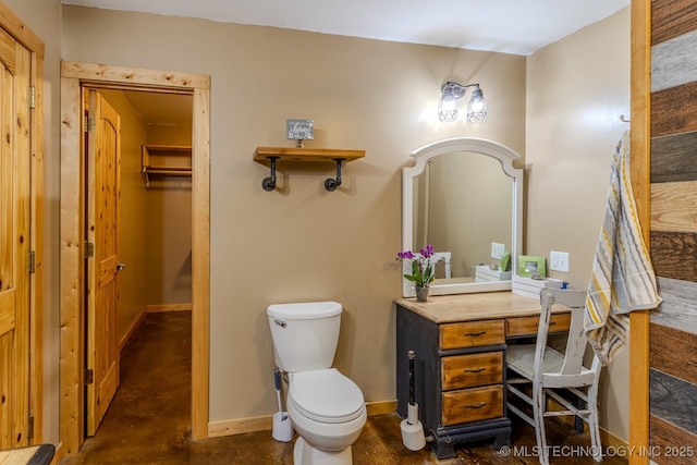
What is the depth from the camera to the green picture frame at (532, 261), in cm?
279.7
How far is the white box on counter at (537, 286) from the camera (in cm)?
269.1
